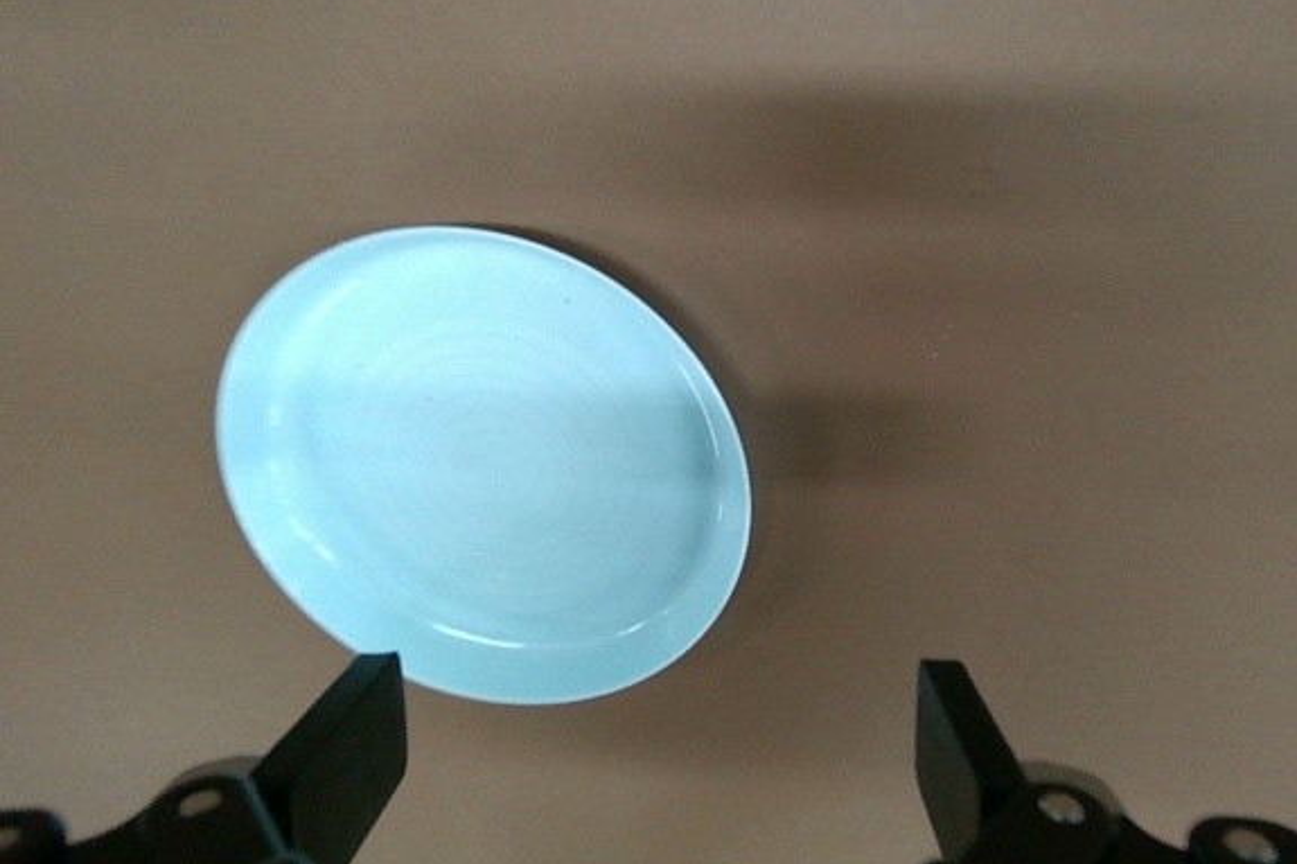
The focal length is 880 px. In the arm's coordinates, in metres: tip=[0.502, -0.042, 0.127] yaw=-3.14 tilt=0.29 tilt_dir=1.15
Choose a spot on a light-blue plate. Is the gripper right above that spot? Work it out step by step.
Light-blue plate: at (483, 463)
Where the gripper would land: (739, 393)
Error right in the picture ≈ -0.091 m
Error up in the picture ≈ -0.031 m
Picture right, in the arm's axes = (cos(yaw), sin(yaw)) = (cos(-3.14), sin(-3.14)) = (-1.000, -0.002)
Picture up, in the arm's axes = (-sin(yaw), cos(yaw)) = (0.002, -1.000)
Move = error right × picture right + error up × picture up = -0.091 × (-1.000, -0.002) + (-0.031) × (0.002, -1.000) = (0.091, 0.031) m
Goal = tip + move = (0.502, -0.042) + (0.091, 0.031) = (0.593, -0.011) m
Length of the move = √(0.091² + 0.031²) = 0.096 m
Lined up (within 0.02 m)? 0.096 ≥ 0.02, so no
